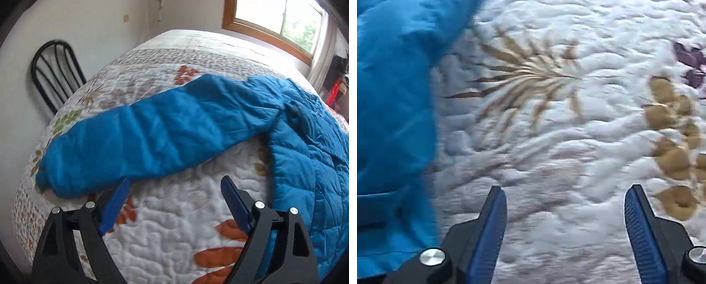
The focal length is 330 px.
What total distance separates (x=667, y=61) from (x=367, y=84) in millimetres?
191

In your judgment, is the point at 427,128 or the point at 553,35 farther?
the point at 553,35

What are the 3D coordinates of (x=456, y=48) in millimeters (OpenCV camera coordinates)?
(-55, -66, 230)

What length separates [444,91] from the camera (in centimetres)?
21.2

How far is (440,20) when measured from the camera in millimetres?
178

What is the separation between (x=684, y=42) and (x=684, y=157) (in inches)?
4.33

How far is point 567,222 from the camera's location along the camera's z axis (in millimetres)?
155

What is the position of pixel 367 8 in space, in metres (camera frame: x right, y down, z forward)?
(-0.141, -0.108, 0.239)

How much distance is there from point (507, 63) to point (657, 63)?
10.1 cm

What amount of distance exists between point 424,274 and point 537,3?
218 mm

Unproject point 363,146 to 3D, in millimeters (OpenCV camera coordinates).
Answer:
(-85, 4, 152)

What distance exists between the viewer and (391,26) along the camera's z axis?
0.173m

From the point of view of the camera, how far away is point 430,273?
0.241ft

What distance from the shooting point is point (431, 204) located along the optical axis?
17.5cm

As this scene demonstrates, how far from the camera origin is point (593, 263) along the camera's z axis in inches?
5.70

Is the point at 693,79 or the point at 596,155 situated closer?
the point at 596,155

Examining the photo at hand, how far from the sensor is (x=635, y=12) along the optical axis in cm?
24.0

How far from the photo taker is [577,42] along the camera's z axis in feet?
0.712

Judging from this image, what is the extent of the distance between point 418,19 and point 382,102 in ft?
0.174

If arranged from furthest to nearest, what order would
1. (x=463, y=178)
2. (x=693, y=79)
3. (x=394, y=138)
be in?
(x=693, y=79)
(x=463, y=178)
(x=394, y=138)

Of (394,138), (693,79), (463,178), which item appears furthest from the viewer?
(693,79)

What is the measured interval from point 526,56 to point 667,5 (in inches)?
5.70

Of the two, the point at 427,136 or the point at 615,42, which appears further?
the point at 615,42
